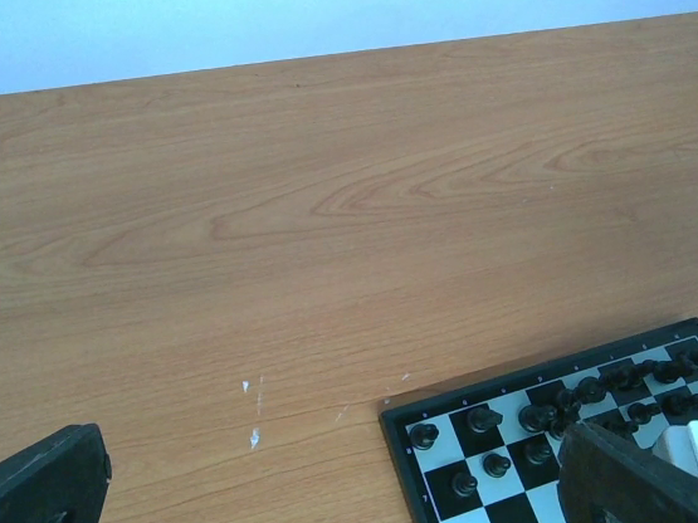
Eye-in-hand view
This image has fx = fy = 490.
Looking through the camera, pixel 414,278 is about 42.2cm away.
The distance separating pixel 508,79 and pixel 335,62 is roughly 19.2cm.
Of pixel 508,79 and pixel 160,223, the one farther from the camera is pixel 508,79.
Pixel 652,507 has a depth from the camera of 6.9cm.
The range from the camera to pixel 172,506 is 31.9cm.
